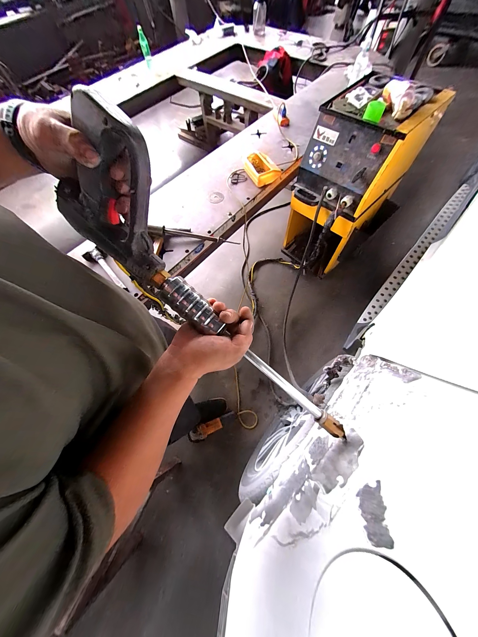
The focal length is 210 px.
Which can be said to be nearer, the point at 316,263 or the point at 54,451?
the point at 54,451

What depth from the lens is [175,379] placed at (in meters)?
0.278

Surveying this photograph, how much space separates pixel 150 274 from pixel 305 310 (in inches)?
53.62

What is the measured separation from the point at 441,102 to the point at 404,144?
242mm

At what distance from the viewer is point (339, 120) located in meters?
0.899

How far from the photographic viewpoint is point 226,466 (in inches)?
42.30

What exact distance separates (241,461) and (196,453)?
0.813 feet

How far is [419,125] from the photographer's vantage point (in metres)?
0.805

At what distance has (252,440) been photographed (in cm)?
117.0

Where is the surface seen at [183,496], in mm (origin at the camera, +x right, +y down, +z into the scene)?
(-300, 966, 1137)

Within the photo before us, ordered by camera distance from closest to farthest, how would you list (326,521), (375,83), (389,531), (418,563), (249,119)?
(418,563)
(389,531)
(326,521)
(375,83)
(249,119)

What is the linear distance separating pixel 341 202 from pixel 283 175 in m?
0.512

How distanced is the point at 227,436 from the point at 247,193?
1.389m

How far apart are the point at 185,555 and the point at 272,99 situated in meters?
2.940

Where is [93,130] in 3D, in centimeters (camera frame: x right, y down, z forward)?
(-15.2, -19.6, 21.9)

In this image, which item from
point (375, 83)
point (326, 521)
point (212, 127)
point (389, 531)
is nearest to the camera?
point (389, 531)

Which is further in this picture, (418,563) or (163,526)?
(163,526)

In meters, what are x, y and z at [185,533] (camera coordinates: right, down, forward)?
(-0.263, 1.047, 1.024)

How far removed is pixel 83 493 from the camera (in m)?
0.219

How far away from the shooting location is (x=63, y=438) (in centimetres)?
20.0

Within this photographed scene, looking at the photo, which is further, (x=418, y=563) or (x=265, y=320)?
(x=265, y=320)

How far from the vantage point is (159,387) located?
0.278 meters

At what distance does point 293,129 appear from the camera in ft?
4.751
